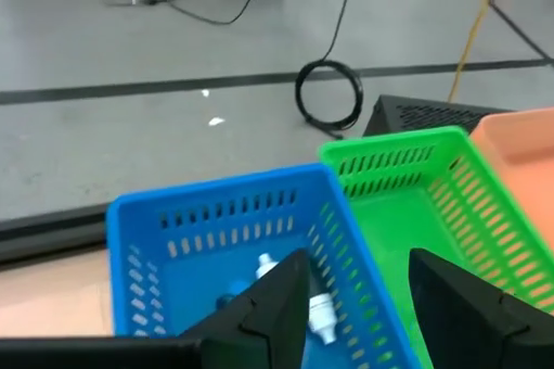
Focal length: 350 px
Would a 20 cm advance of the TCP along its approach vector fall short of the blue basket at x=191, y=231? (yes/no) no
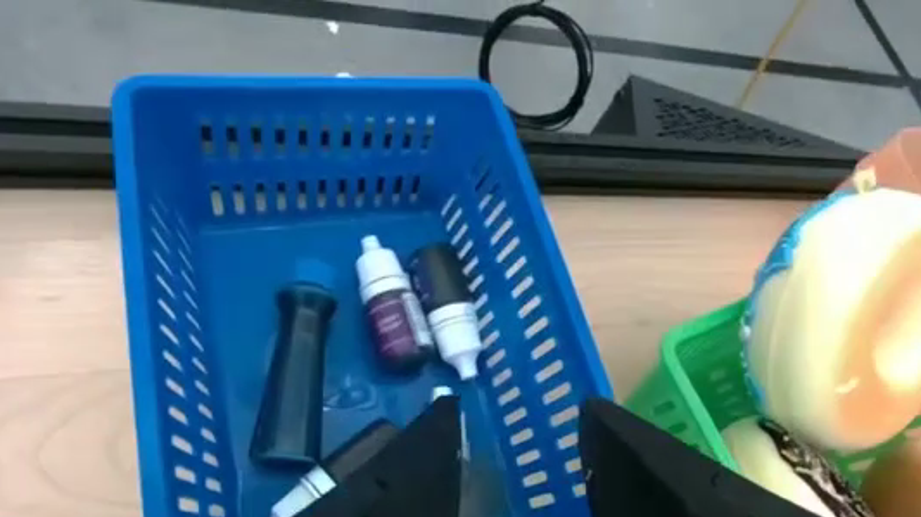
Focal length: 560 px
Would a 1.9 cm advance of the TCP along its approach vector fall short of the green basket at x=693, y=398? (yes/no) yes
